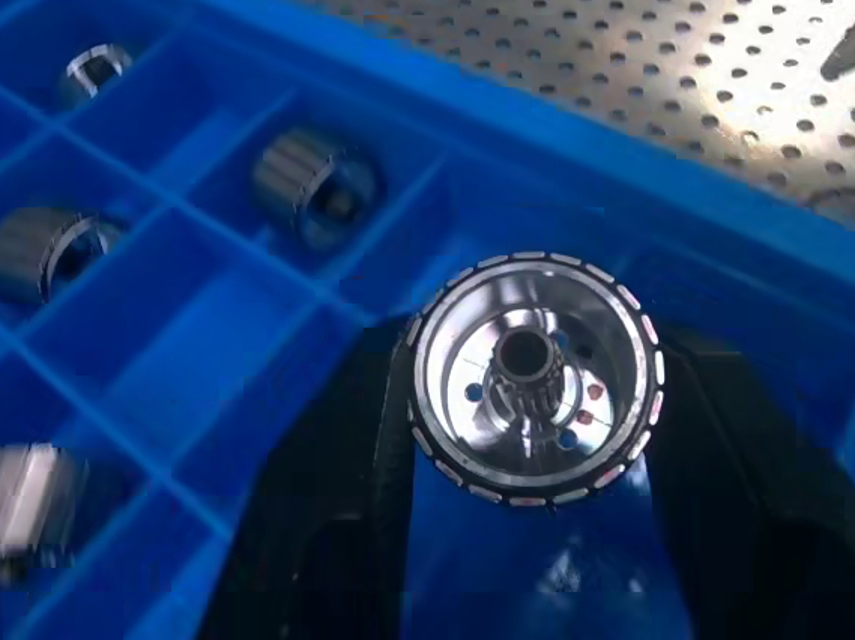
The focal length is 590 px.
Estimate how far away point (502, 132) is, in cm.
14.2
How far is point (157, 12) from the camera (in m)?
0.197
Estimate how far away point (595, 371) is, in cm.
8.8
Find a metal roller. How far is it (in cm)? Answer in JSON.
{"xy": [317, 185], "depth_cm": 17.2}
